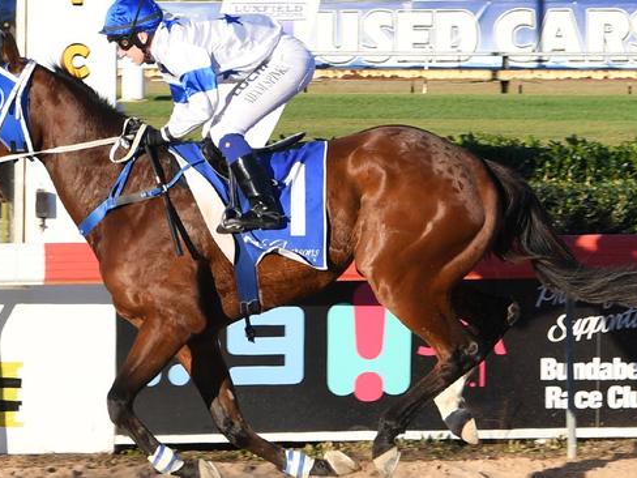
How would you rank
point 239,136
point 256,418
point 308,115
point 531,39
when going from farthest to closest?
point 531,39, point 308,115, point 256,418, point 239,136

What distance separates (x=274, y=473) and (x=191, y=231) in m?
1.58

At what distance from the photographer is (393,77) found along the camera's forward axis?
49800 mm

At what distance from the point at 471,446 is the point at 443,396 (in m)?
1.51

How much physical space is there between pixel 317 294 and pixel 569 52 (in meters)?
41.0

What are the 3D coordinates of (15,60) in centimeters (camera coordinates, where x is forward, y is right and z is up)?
(1017, -116, 68)

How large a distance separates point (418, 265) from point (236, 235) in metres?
0.68

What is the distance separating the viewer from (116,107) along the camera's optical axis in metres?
10.8

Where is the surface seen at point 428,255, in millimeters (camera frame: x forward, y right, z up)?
(9832, 406, -60)

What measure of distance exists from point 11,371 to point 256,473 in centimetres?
122

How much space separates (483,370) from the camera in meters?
11.8

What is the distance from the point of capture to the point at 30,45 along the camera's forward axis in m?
13.5

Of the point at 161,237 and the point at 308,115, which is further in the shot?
the point at 308,115

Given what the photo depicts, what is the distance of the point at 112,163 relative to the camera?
10.1m

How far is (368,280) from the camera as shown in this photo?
32.7ft

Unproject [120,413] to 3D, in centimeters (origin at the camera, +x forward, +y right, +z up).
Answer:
(956, -71, -62)

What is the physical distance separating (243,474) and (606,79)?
39339 mm

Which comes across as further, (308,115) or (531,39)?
(531,39)

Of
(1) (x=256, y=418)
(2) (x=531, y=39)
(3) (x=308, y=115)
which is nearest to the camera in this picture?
(1) (x=256, y=418)

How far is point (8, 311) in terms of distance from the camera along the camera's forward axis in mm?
11448

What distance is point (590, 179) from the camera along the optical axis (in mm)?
18962

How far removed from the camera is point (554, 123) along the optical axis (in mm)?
37164

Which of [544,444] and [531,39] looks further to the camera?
[531,39]
